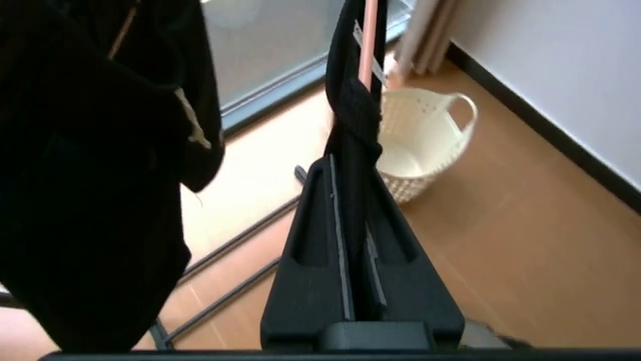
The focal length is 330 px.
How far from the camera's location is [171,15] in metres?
0.459

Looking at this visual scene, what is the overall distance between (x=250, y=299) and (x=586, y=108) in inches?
63.45

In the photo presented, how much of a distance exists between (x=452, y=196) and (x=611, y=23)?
85.2 centimetres

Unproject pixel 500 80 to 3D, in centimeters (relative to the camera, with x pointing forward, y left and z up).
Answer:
(167.7, -94.7, 52.1)

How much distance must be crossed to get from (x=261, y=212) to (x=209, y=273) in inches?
12.33

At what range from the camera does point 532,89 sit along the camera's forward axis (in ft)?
5.256

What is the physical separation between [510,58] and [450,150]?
29.92 inches

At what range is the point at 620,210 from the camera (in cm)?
138.0

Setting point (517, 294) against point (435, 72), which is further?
point (435, 72)

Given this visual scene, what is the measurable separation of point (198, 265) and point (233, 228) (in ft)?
0.640

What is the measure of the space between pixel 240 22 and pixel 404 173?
916mm

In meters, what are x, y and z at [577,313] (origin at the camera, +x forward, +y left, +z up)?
(1.193, -0.961, -0.489)

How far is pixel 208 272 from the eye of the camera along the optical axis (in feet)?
4.146

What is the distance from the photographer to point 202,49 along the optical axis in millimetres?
527

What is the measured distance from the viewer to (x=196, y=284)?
1.252 meters

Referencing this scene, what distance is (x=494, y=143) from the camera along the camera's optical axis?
61.17 inches

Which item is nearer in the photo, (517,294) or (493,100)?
(517,294)

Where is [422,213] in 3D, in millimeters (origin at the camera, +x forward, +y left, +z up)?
(1370, -439, -134)

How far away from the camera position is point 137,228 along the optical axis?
431 mm

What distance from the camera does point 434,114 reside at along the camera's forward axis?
4.307ft
